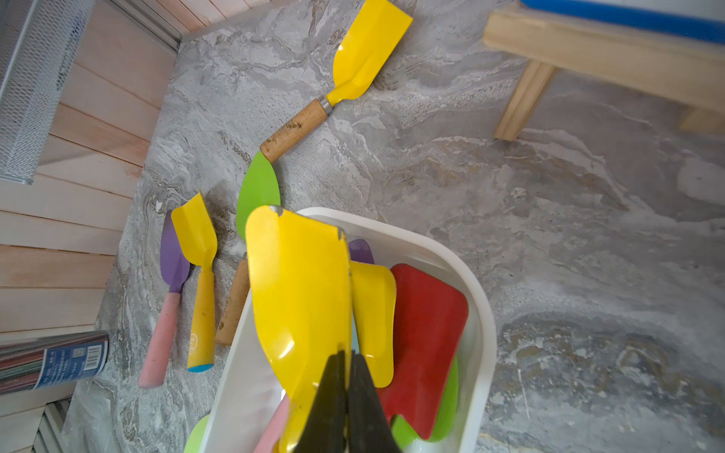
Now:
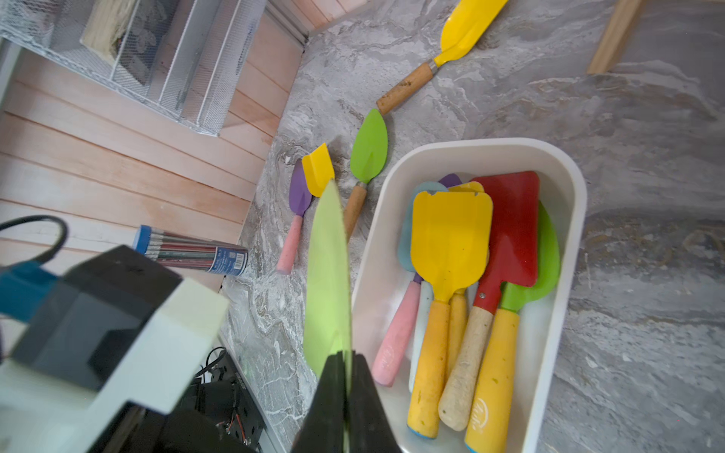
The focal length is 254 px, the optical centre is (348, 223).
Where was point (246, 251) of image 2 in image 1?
[106, 339]
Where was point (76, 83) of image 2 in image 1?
out of view
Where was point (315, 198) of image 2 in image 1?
[195, 267]
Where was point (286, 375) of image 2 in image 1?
out of view
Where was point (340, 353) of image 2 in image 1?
moved
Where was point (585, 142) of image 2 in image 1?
[501, 222]
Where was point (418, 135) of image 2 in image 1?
[317, 191]
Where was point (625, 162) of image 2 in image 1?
[545, 253]
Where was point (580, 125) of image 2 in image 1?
[494, 199]
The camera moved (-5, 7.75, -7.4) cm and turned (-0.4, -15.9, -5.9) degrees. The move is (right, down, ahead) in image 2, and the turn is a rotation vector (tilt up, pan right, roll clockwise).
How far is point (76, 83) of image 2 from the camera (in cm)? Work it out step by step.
Same point in image 1: out of view, so can't triangulate
Estimated depth ~ 46.5 cm
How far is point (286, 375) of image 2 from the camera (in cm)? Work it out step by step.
Same point in image 1: out of view, so can't triangulate
Estimated depth ~ 40.4 cm
